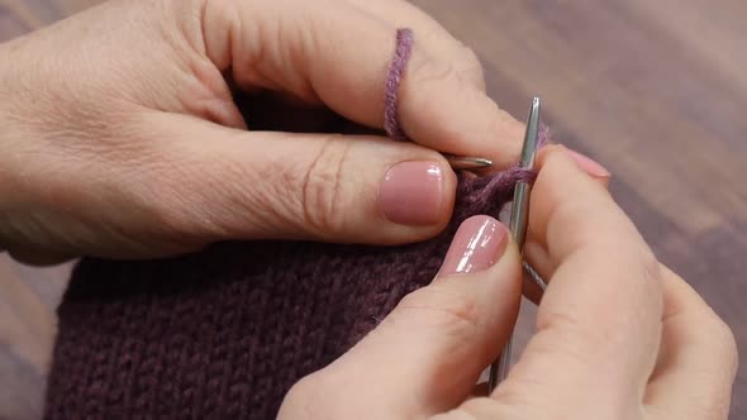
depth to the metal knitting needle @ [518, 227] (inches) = 10.4
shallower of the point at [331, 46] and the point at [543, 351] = point at [543, 351]
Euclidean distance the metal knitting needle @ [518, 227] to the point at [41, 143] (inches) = 4.7
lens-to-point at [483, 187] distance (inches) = 10.7
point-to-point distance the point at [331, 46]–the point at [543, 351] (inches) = 3.5
